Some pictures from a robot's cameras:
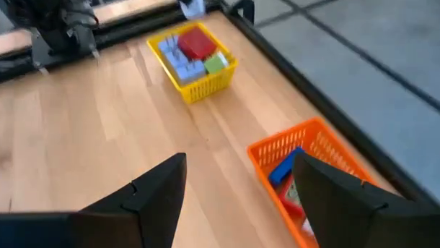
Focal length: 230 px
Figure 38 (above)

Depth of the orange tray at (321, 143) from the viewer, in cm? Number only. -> 32.3
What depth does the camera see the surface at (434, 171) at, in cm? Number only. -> 119.0
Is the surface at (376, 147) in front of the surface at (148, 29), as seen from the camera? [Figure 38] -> yes
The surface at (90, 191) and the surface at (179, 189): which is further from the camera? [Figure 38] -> surface at (90, 191)
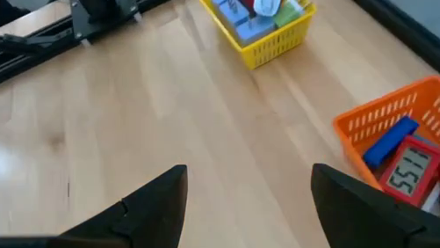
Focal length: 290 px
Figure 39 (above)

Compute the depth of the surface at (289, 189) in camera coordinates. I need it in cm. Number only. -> 30.7
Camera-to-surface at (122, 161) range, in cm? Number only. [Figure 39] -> 38.2
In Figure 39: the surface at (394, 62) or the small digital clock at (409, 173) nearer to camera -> small digital clock at (409, 173)
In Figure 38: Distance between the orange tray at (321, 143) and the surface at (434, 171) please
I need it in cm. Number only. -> 131.4
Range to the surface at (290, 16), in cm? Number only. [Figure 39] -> 35.2
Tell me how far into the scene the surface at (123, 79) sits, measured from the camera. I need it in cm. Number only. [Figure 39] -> 46.4
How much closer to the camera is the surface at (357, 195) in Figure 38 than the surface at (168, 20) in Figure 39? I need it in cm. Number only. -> 44.5
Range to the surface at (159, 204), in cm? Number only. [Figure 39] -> 7.4
